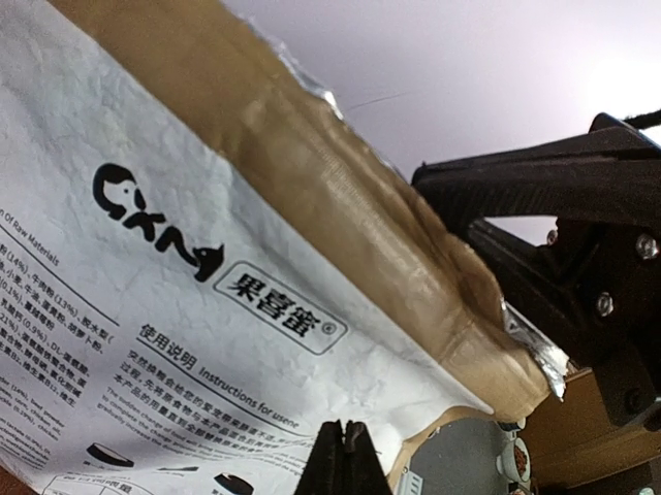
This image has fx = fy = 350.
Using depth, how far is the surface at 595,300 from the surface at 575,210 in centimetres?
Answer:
3.4 cm
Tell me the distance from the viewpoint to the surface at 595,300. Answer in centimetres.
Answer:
7.9 cm
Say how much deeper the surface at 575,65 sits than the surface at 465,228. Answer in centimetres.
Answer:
31.1 cm
